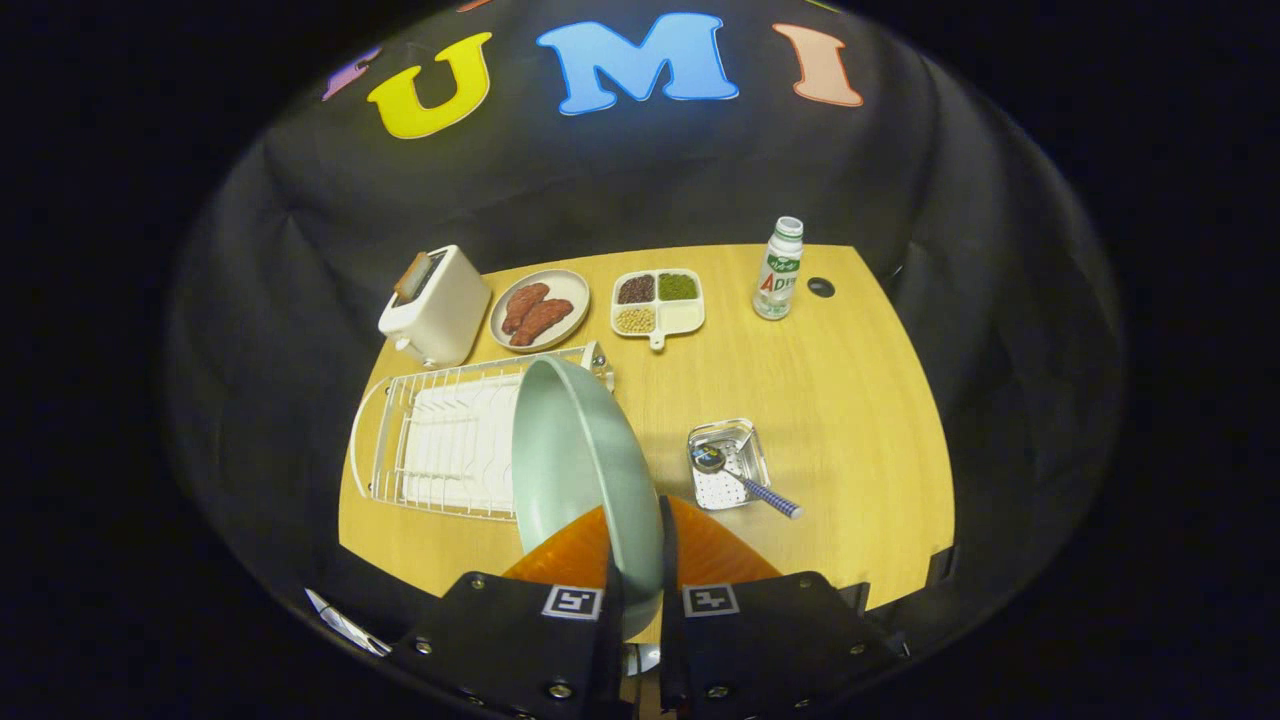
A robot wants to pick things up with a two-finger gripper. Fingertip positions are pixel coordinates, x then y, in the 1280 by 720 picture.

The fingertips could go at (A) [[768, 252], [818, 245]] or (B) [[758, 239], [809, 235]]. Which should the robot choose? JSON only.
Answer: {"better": "B", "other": "slips"}

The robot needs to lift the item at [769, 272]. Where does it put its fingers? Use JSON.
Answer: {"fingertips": [[757, 241], [816, 246]]}

